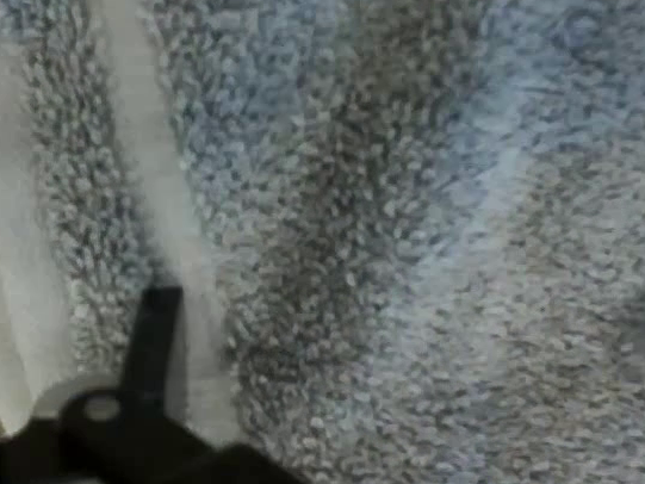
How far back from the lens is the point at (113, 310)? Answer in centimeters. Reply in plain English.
The camera is 17.9 cm from the point at (113, 310).
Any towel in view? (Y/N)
Y.
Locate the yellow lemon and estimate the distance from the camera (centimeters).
I can't see the yellow lemon here.
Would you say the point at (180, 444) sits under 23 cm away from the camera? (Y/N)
Y.
